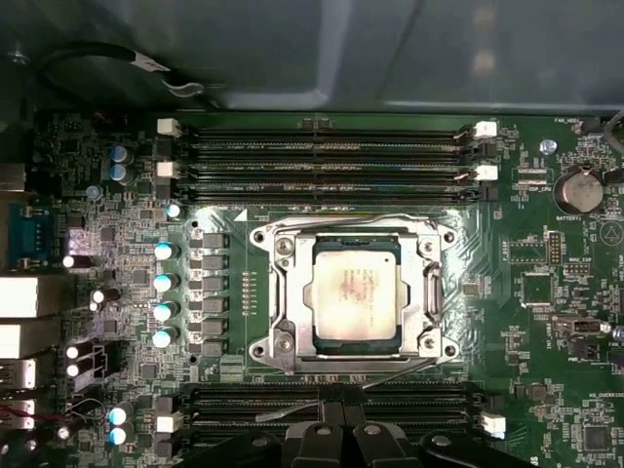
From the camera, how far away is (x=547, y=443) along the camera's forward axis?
0.623ft

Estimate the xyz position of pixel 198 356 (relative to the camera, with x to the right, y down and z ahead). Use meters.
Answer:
(-0.056, 0.057, 0.188)

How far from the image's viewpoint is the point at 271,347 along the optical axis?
0.605ft

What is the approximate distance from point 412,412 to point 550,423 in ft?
0.233

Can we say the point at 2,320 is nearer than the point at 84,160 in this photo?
Yes

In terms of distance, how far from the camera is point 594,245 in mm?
194

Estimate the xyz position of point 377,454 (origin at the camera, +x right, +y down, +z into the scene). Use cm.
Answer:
(1.6, 5.2, 9.2)

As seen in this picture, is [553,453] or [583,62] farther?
[553,453]

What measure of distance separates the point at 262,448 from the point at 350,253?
0.344 feet

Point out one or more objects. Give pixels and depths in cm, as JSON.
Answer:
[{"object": "cpu cover", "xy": [287, 293], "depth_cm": 18.5}, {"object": "green motherboard", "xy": [546, 322], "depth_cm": 19.2}]

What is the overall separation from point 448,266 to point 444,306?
0.020 meters

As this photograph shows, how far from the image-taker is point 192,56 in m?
0.150

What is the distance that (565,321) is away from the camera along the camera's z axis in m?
0.185

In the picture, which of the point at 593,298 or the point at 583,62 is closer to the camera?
the point at 583,62

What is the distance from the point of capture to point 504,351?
0.627ft

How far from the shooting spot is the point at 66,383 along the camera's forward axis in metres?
0.186

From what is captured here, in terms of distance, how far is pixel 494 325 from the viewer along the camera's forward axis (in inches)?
7.54

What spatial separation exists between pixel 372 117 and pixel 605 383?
0.178 metres
